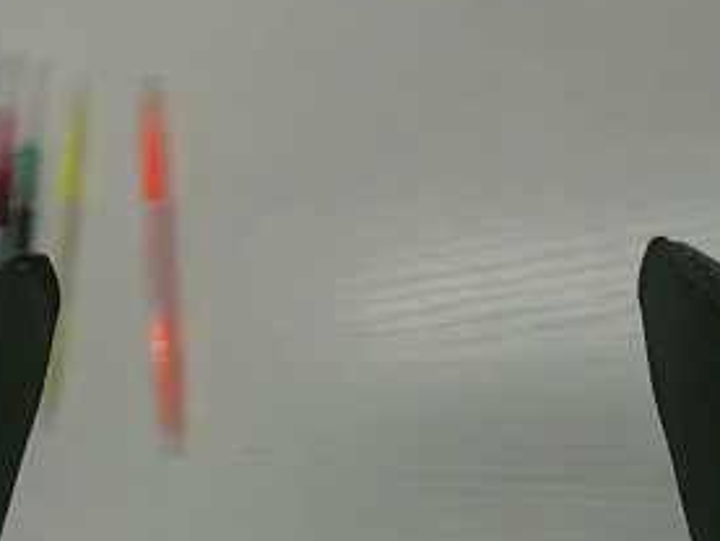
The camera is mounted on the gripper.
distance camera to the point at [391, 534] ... 36.0cm
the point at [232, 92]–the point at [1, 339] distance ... 28.2cm
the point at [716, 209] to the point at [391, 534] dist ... 15.4cm
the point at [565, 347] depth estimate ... 32.7cm
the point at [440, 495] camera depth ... 35.0cm
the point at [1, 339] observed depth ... 13.3cm
